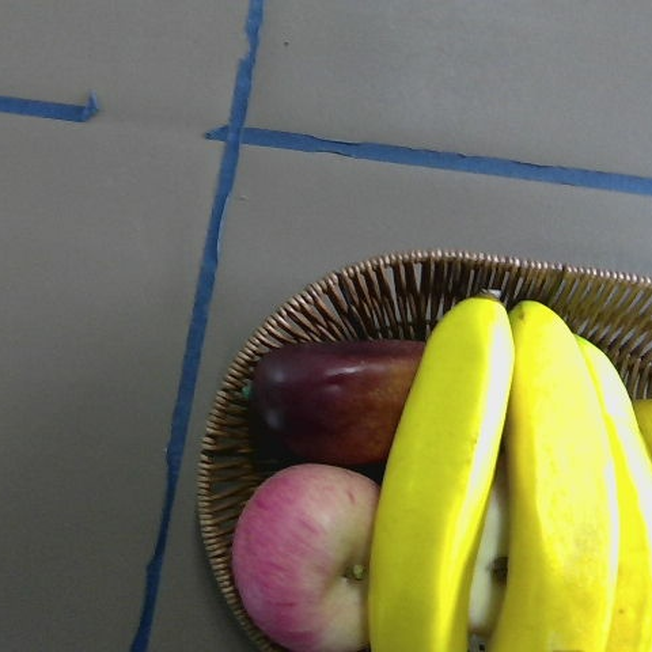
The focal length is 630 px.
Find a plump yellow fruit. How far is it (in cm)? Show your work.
Position in the image: (442, 462)
Opposite edges: (387, 467), (491, 484)
Size in pixels = sqrt((491 - 387)**2 + (484 - 467)**2) = 105 px
Physical size ~ 4.1 cm
Depth = focal length * physical size / size in pixels = 630 * 4.1 / 105 = 24.6 cm
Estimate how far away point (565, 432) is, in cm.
24.6
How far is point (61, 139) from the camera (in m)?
0.382
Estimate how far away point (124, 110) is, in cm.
37.8
